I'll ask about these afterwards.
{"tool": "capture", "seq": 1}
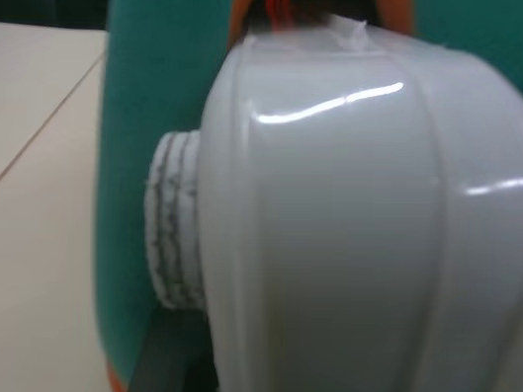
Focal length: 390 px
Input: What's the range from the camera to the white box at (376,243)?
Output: Around 52 millimetres.
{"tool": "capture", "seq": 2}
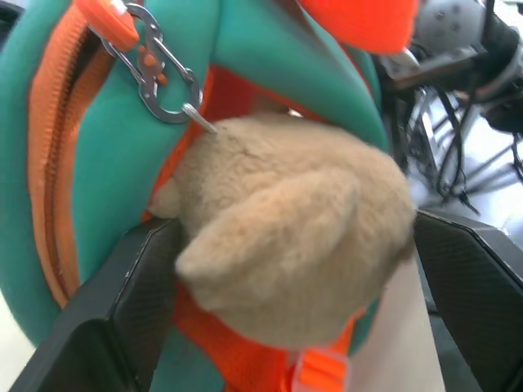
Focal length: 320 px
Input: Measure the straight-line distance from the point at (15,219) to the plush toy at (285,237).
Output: Around 68 millimetres.
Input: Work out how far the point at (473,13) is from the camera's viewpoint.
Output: Around 220 millimetres.
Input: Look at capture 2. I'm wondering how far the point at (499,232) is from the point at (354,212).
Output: Around 32 millimetres.
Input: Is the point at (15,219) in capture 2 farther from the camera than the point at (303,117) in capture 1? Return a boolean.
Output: True
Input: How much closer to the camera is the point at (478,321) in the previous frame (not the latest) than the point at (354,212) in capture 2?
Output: 25 millimetres.
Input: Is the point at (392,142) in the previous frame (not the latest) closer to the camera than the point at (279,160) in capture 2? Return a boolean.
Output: True
